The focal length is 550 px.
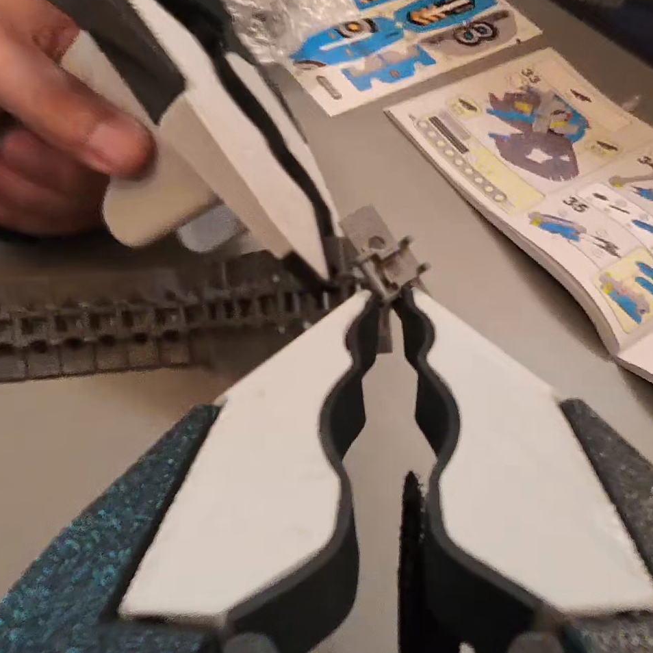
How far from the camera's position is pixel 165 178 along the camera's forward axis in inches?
7.12

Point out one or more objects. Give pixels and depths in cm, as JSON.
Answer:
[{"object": "sticker sheet", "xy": [402, 28], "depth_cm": 35.4}, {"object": "small grey link", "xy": [380, 256], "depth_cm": 15.0}]

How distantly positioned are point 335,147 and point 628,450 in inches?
9.94

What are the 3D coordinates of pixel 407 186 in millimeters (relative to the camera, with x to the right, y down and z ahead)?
(46, -73, 289)

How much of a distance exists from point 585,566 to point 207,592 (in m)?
0.046

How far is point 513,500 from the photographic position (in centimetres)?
7.3

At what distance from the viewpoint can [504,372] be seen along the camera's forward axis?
0.098 metres

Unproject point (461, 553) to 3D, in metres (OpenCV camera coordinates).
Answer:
(0.018, 0.029, 0.067)

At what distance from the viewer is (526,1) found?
1.234 feet

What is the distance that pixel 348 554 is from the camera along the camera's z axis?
7.1 centimetres

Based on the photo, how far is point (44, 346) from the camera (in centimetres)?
23.4

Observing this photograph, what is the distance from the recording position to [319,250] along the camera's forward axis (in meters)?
0.169

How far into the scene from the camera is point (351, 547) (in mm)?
73
